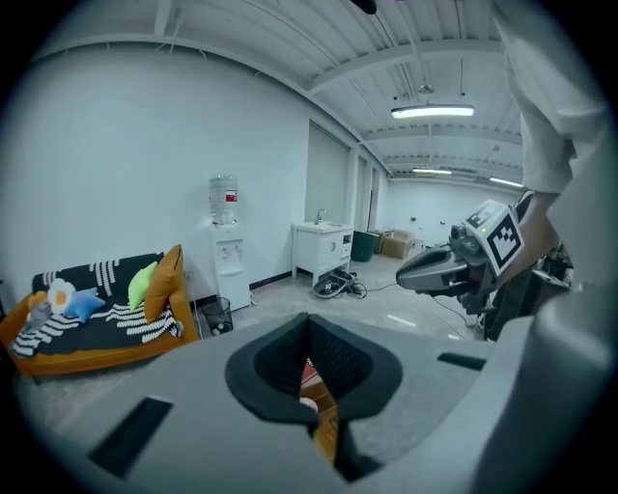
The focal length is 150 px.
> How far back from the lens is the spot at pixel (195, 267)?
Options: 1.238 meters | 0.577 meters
1.238 meters
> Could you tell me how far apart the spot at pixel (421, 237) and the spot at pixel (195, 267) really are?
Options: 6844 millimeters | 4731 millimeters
6844 millimeters
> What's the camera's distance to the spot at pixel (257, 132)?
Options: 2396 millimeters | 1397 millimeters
1397 millimeters
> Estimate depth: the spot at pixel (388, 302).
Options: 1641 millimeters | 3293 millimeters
1641 millimeters
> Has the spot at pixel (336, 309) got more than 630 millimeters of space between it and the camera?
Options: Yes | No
Yes
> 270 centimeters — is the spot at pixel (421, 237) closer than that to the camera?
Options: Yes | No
No
